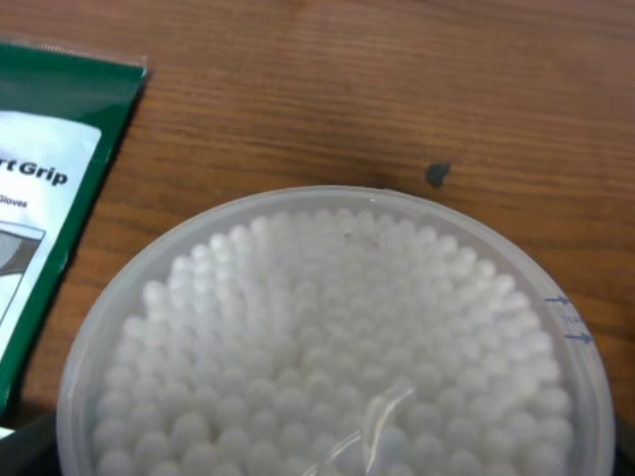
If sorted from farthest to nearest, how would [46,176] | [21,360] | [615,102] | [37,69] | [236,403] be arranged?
1. [615,102]
2. [37,69]
3. [46,176]
4. [21,360]
5. [236,403]

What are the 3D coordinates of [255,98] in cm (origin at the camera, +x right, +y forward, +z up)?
(-2.9, 20.7, 6.7)

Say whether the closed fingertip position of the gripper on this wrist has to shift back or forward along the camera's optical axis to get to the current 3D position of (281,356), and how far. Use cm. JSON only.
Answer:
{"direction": "back", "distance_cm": 2.8}

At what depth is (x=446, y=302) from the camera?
7.2 cm

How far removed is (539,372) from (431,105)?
0.573 feet

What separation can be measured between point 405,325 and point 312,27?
21.0 cm

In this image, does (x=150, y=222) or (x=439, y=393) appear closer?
(x=439, y=393)

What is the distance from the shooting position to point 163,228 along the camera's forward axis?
172 millimetres

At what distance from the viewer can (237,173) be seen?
7.34 inches

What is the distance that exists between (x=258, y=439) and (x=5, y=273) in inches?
5.27

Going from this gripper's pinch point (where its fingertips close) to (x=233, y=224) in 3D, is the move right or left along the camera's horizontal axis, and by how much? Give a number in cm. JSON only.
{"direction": "left", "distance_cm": 1.8}

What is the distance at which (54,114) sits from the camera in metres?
0.182

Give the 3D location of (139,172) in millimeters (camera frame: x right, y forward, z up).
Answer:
(-75, 183, 28)

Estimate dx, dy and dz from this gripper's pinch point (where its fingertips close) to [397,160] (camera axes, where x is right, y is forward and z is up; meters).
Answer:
(0.034, 0.101, 0.070)

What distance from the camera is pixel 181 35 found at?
0.223m

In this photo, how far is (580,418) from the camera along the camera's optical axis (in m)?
0.061

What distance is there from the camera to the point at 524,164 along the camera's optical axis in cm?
20.1

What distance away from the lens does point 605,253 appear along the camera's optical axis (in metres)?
0.182

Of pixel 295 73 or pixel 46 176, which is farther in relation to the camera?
pixel 295 73

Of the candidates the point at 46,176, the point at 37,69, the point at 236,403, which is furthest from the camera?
the point at 37,69

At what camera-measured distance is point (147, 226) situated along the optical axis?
0.171 m

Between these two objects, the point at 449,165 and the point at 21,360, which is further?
the point at 449,165

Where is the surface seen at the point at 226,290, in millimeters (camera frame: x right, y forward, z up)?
(-15, 74, -9)

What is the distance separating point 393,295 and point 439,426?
0.85 inches

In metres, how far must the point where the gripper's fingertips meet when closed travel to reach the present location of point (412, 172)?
0.125

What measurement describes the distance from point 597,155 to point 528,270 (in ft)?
0.562
